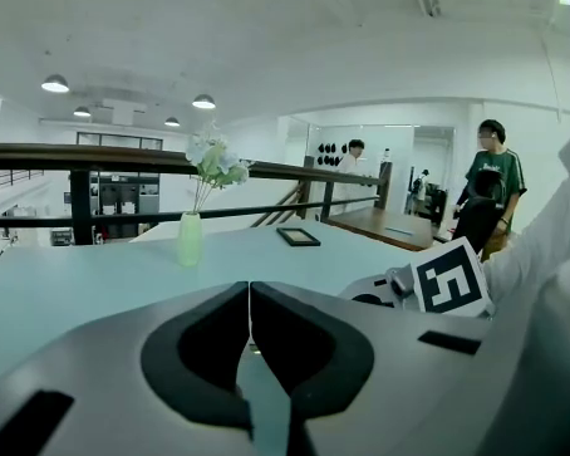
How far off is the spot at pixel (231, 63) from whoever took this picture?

116.0in.

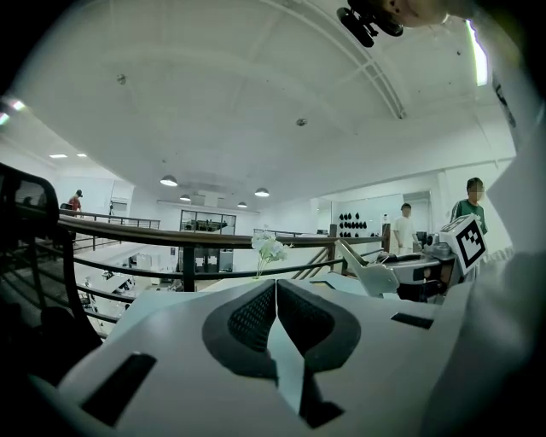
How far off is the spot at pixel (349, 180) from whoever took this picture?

116.7in.

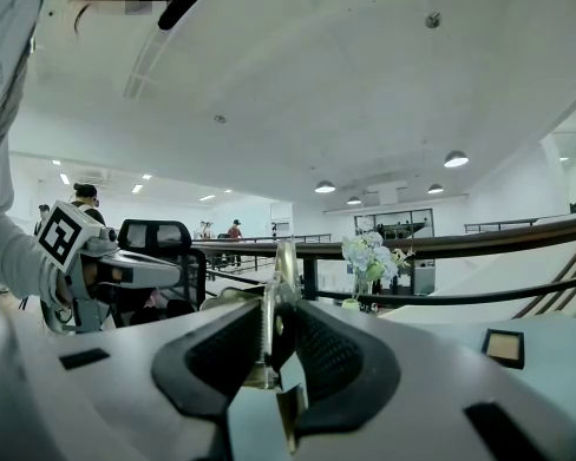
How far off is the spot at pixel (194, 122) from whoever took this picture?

103.9in.

